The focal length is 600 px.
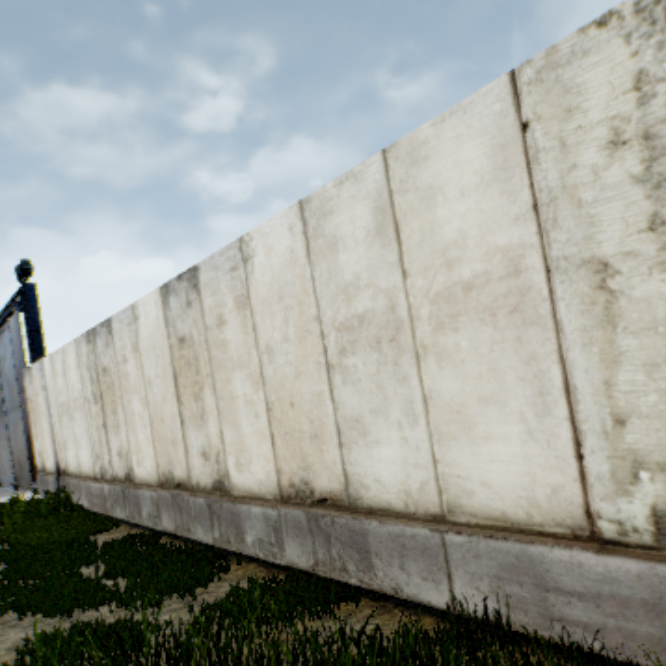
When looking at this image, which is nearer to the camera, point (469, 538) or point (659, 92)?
point (659, 92)

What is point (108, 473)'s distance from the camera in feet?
37.6

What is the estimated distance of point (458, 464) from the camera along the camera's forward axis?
4.36m

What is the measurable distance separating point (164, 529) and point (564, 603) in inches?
277

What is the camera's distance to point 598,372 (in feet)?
11.3

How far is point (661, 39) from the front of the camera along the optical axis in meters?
3.08

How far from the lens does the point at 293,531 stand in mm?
6206

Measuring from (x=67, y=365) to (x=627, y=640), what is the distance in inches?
490

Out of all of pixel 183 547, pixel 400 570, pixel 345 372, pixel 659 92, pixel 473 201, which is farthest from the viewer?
pixel 183 547

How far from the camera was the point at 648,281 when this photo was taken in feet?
10.5

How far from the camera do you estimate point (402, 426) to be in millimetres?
4808

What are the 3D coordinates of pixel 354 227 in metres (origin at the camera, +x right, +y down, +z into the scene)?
(0.18, -0.88, 5.10)

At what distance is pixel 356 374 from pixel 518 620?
230 cm

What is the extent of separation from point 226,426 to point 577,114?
209 inches

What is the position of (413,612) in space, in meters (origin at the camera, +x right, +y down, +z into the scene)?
(0.69, 2.40, 4.98)

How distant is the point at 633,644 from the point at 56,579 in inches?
276

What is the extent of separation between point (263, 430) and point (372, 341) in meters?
2.19

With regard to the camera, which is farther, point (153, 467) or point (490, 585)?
point (153, 467)

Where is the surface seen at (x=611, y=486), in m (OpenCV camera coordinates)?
(1.63, 0.90, 3.43)

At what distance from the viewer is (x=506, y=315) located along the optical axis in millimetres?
3934

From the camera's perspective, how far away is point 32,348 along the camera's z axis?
17.5m

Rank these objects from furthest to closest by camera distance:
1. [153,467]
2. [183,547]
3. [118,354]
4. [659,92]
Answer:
[118,354] > [153,467] > [183,547] > [659,92]

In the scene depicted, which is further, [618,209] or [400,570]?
[400,570]
